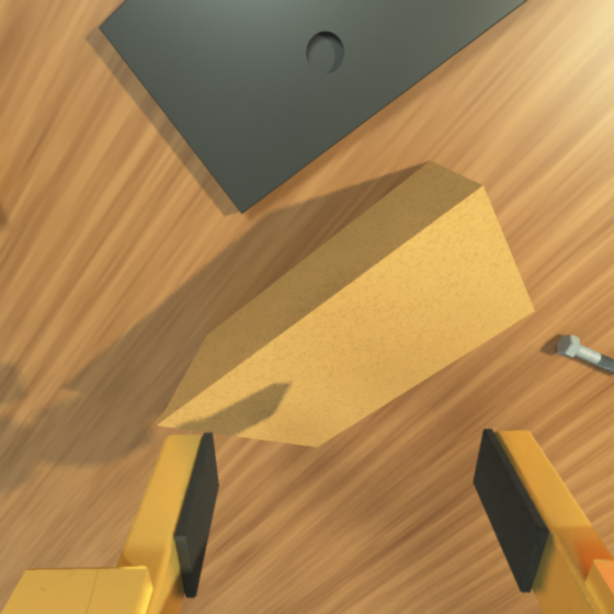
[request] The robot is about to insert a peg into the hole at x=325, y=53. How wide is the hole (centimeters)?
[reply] 1.4 centimetres.
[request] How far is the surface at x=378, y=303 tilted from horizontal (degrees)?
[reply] 39 deg.
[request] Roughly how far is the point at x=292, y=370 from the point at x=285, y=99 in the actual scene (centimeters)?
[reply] 10.1 centimetres.
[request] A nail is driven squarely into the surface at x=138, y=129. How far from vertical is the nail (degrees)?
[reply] 0 deg.
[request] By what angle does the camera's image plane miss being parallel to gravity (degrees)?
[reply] 67 deg.
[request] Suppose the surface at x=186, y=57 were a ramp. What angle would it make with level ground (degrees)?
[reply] 0 deg.
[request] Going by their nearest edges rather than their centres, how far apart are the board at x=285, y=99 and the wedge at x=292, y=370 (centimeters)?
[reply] 2.8 centimetres.
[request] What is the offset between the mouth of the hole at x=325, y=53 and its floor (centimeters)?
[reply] 0.4 centimetres.
